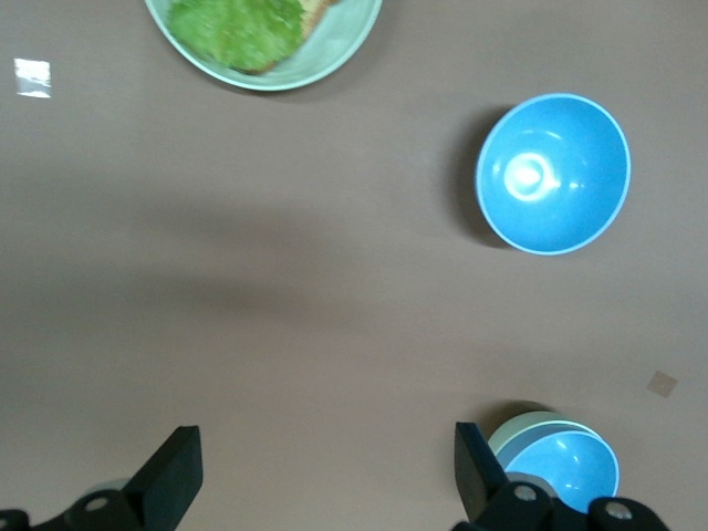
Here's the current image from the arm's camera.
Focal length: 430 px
Q1. How far to the side of the end effector does the pale green bowl near (517, 427) lie?
A) 17cm left
B) 17cm right
A1. B

Q2. how much further forward from the gripper tips to the pale green bowl near (517, 427)
A) 25cm
B) 65cm
C) 41cm
A2. A

